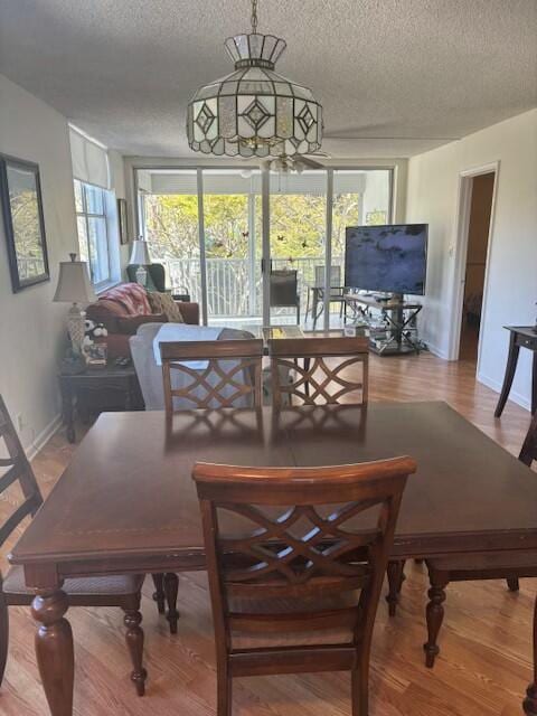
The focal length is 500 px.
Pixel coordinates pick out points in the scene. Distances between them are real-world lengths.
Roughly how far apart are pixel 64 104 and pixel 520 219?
12.3 ft

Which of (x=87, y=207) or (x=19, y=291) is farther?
(x=87, y=207)

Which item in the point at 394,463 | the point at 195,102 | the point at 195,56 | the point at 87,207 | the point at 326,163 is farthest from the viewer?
the point at 326,163

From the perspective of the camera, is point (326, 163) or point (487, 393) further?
point (326, 163)

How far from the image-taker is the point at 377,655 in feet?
5.80

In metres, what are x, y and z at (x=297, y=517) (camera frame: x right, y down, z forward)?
(0.06, 0.34, 1.06)

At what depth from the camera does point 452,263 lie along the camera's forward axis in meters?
5.55

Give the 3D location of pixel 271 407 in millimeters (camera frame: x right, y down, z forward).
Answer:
(12, 214, 2168)

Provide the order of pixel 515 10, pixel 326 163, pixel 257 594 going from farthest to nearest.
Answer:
pixel 326 163
pixel 515 10
pixel 257 594

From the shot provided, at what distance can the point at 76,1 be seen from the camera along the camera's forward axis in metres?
2.09

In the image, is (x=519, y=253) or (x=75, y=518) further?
(x=519, y=253)

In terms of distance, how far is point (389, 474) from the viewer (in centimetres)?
100

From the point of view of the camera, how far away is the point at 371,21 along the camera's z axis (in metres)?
2.33

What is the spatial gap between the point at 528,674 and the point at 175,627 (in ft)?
4.04

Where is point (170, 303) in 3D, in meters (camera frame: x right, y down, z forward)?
(-1.08, -0.60, 5.58)

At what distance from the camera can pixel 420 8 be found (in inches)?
86.4

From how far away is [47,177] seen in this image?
381 centimetres

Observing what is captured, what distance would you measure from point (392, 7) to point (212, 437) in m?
1.98

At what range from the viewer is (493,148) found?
4621mm

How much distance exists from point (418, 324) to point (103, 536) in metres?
5.98

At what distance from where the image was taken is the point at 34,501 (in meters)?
1.75

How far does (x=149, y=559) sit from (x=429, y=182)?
606 cm

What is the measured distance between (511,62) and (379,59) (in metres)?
0.76
